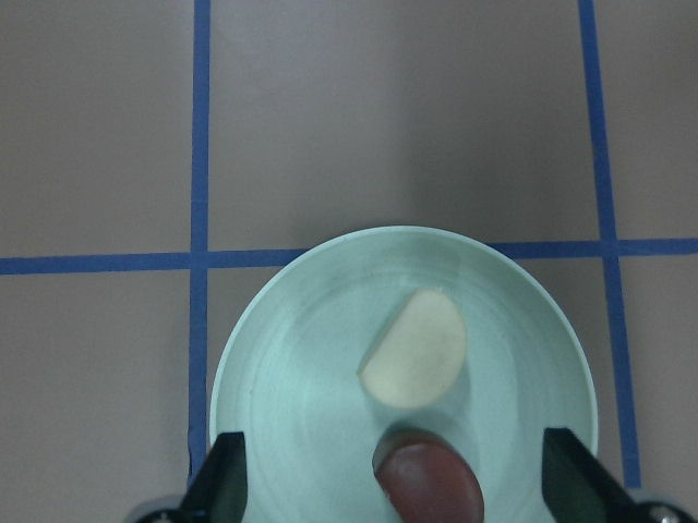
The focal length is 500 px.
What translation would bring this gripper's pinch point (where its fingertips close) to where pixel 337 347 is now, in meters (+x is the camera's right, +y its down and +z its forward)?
(-0.021, -0.010, 0.122)

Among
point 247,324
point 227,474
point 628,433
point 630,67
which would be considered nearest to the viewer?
point 227,474

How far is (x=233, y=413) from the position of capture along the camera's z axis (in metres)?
0.27

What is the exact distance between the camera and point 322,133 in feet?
0.99

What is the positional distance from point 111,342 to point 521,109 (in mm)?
276

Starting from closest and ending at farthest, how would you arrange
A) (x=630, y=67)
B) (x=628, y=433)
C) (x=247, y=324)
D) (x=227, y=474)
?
(x=227, y=474)
(x=247, y=324)
(x=628, y=433)
(x=630, y=67)

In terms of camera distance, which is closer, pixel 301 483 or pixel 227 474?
pixel 227 474

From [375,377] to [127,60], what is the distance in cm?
23.7

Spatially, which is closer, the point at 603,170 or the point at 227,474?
the point at 227,474

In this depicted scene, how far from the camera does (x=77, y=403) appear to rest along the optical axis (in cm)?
28.0

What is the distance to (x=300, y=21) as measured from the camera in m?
0.31

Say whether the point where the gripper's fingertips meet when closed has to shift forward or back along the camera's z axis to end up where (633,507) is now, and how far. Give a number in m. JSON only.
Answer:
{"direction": "back", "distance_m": 0.050}

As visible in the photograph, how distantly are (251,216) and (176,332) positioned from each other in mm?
79

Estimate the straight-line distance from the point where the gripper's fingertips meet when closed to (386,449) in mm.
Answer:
101

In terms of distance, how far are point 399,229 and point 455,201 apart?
48 millimetres

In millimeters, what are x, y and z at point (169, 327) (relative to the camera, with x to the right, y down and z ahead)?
(-104, 38, 286)

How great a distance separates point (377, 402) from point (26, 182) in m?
0.24

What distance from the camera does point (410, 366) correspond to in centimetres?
25.5

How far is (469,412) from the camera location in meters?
0.28

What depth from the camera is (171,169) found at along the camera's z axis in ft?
0.97

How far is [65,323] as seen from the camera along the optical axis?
0.934ft

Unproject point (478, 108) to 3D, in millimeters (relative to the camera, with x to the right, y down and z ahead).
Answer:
(75, -92, 305)

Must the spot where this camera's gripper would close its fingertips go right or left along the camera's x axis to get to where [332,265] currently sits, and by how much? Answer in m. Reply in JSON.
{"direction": "left", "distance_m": 0.024}

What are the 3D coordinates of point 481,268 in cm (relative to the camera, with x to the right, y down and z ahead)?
(7.0, 0.4, 27.6)

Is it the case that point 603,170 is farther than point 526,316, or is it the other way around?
point 603,170

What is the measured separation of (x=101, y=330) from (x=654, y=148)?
0.34 meters

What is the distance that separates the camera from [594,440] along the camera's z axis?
0.845 ft
